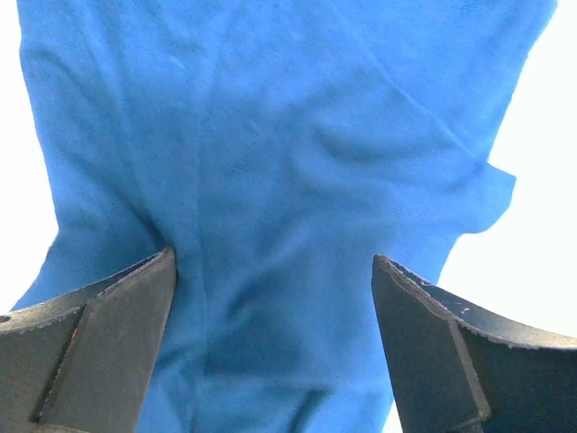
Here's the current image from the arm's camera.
<question>Please find the distance between the blue cloth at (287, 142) and the gripper's fingertips.</question>
<answer>2.3 inches</answer>
